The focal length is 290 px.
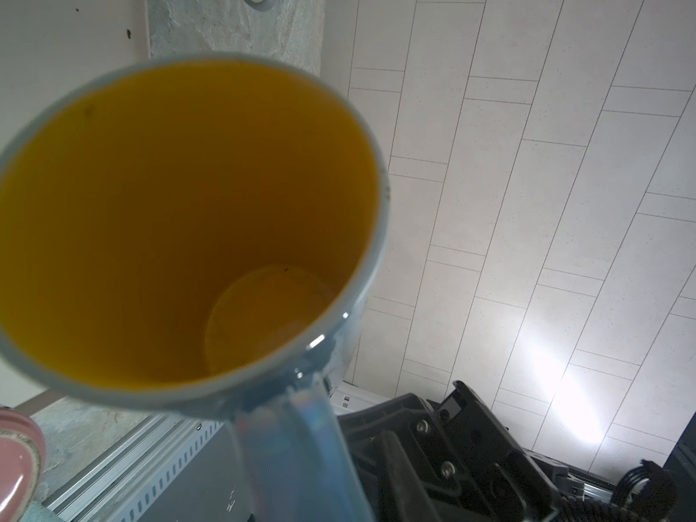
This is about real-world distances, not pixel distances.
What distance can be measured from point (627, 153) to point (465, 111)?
1.037 ft

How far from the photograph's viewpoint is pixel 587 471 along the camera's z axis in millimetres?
767

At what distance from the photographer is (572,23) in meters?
0.566

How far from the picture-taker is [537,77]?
1.965ft

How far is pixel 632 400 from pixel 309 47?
1035 millimetres

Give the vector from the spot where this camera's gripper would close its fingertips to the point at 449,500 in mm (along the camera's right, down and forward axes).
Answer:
(42, 32, 19)

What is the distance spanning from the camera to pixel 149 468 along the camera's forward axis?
36.8 cm

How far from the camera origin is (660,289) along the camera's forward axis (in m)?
0.626

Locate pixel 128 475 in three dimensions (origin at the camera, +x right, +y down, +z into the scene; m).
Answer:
(-0.271, 0.248, 0.340)

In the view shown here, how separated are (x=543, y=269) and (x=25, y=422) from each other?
32.29 inches

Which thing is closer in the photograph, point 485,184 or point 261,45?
point 261,45

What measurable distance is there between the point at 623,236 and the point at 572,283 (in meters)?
0.126

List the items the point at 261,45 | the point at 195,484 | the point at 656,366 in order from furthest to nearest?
1. the point at 656,366
2. the point at 261,45
3. the point at 195,484

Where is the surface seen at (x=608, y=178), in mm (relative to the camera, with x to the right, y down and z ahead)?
(526, -154, 606)

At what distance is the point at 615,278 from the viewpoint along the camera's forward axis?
0.643 metres

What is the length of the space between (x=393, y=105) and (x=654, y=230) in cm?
59.1

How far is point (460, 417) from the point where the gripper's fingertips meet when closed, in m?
0.091

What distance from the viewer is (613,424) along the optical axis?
0.719 meters

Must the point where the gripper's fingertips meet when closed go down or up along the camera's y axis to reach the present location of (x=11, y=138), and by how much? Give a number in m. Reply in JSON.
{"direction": "up", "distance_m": 0.137}

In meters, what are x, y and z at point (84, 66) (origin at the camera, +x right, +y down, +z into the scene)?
(-0.211, -0.146, 0.238)

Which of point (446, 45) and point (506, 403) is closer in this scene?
point (446, 45)

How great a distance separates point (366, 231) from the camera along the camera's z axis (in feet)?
0.235

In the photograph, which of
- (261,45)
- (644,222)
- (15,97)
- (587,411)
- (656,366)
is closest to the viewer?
(15,97)

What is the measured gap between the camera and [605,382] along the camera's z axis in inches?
27.56

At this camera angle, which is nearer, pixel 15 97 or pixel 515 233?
pixel 15 97

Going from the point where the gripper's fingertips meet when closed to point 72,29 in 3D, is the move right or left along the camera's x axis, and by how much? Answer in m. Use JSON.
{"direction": "left", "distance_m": 0.208}

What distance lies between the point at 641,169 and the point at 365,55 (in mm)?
600
